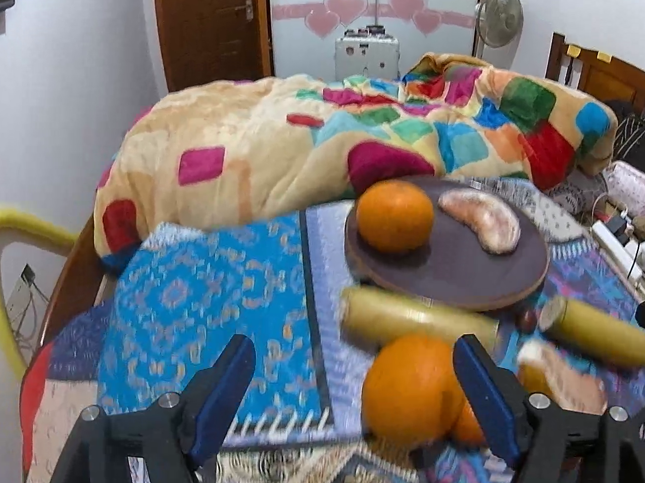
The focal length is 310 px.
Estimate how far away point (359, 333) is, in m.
0.200
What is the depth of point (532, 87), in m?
0.575
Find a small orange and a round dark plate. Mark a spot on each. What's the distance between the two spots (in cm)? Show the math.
Small orange: pixel (393, 210), depth ≈ 23.9 cm
Round dark plate: pixel (451, 271), depth ≈ 25.3 cm
Difference in the image plane ≈ 7.1 cm
Depth difference = 25.3 - 23.9 = 1.4 cm
Straight-line distance = √(difference in the image plane² + depth difference²) = √(7.1² + 1.4²) = 7.2 cm
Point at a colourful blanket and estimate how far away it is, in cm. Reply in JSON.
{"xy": [220, 154], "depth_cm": 48.5}
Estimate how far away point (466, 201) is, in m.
0.303
